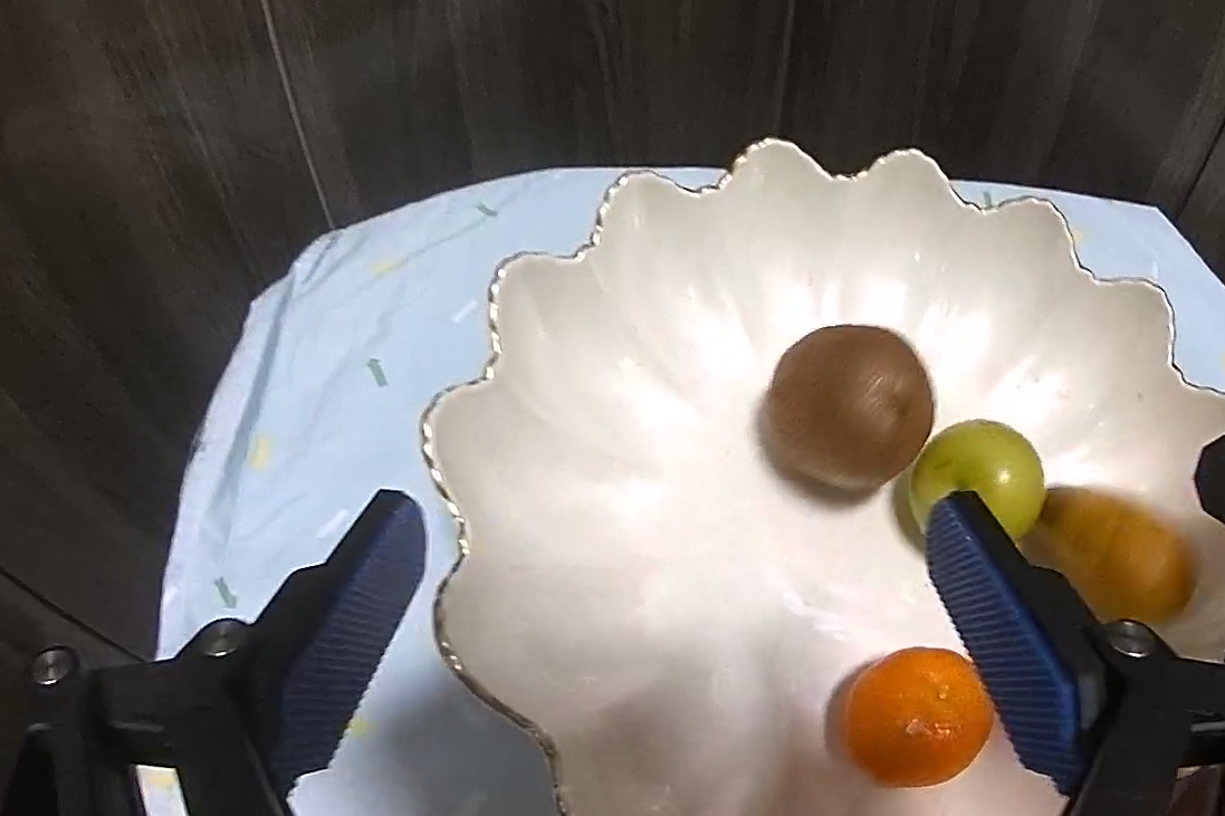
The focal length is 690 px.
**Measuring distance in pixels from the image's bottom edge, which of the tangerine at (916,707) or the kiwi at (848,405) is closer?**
the tangerine

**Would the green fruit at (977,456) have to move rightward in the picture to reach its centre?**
no

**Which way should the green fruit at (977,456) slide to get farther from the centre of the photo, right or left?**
right

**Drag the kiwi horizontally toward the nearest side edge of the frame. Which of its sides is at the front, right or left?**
right

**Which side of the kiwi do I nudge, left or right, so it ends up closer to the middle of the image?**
right

